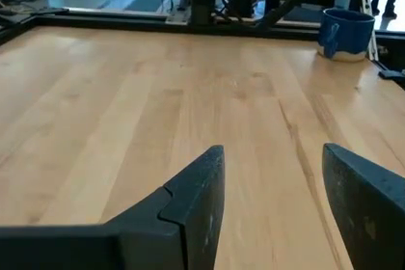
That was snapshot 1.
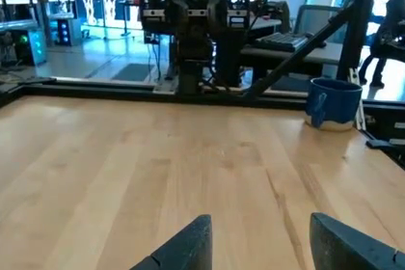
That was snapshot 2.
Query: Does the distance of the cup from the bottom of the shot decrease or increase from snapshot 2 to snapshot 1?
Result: increase
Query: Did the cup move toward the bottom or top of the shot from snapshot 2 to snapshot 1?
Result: top
